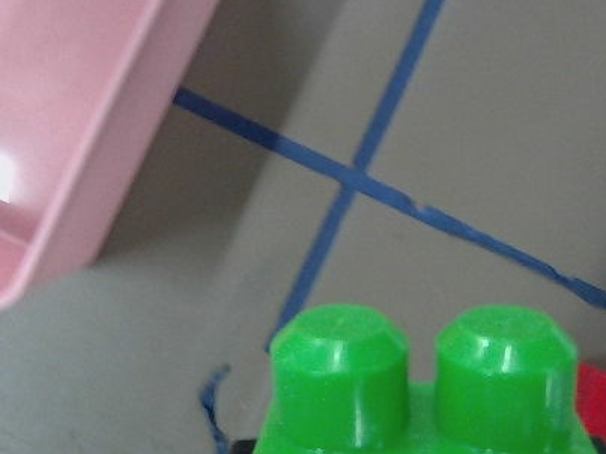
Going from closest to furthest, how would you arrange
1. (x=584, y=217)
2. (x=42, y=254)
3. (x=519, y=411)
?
(x=519, y=411)
(x=42, y=254)
(x=584, y=217)

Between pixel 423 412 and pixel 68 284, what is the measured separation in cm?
27.9

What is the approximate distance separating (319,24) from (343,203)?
98 millimetres

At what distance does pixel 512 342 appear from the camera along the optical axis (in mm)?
131

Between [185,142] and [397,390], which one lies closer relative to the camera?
[397,390]

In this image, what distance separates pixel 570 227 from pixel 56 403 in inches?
11.47

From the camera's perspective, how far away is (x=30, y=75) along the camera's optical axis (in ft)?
1.245

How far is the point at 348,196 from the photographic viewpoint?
1.232ft

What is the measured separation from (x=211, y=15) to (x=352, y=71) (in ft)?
0.266

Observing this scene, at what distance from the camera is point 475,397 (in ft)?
0.431

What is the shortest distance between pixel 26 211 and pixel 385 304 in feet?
0.641

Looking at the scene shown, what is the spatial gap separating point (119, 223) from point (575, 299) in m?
0.250

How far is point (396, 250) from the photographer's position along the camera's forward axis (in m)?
0.374

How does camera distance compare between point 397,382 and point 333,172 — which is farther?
point 333,172

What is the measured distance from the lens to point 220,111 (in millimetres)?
378

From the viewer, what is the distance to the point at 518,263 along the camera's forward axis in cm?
37.2

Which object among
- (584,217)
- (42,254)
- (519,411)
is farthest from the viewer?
(584,217)

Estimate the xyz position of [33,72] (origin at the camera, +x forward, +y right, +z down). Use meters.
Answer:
(0.380, -0.141, -0.081)

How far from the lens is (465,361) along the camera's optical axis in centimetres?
13.3

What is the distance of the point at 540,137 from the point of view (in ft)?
1.219

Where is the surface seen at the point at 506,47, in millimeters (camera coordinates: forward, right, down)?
(372, 112, -99)

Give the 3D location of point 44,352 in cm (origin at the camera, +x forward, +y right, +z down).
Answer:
(38.3, -13.6, 6.6)

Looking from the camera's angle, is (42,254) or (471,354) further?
(42,254)
